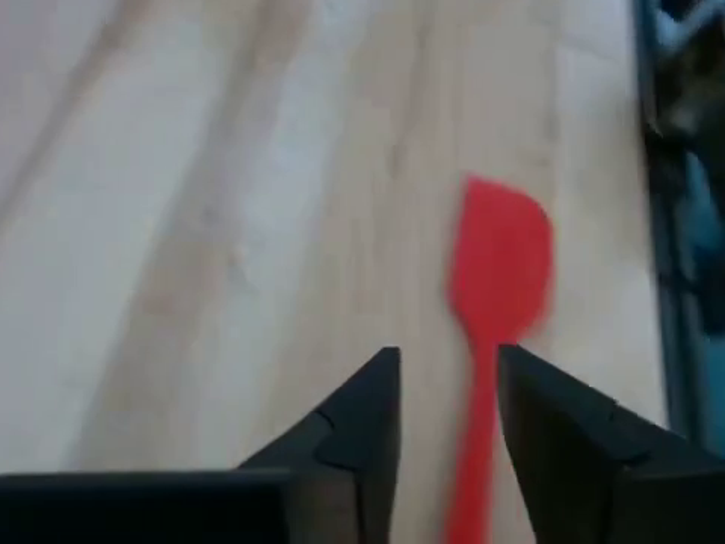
The camera sees the point at x=623, y=401 at a depth of 171 mm.
The vector from the point at x=623, y=401 to the point at x=636, y=355 has a length of 20 mm.
The camera depth at the point at x=186, y=77 is 192 mm.
A string stretched from the point at x=186, y=77 to the point at x=107, y=64 would measure 27 mm.
The camera sees the point at x=107, y=64 at a depth of 188 mm.
The camera depth at the point at x=120, y=168 is 172 mm.
